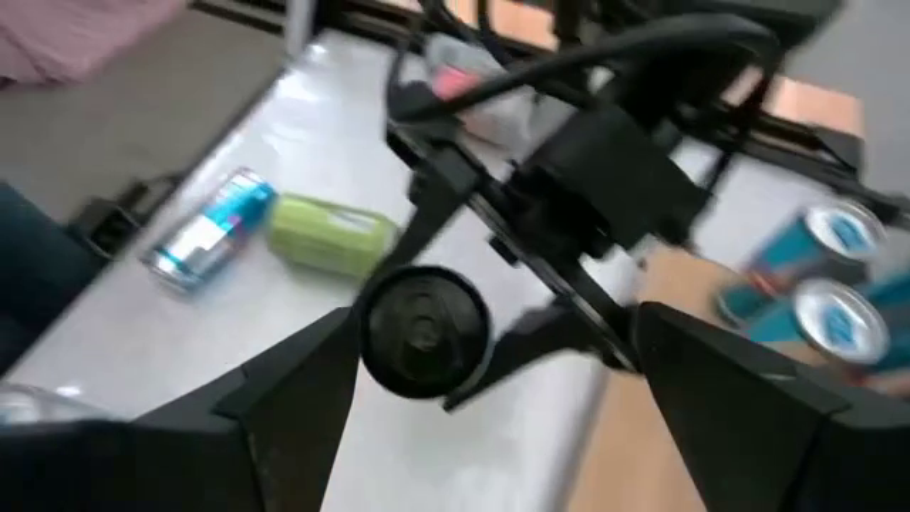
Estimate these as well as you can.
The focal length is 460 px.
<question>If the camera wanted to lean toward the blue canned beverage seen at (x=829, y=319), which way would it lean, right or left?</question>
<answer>right</answer>
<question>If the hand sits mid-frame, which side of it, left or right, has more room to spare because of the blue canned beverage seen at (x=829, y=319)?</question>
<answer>left</answer>
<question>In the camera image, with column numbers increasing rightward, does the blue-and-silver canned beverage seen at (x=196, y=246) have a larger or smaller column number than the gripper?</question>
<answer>smaller</answer>
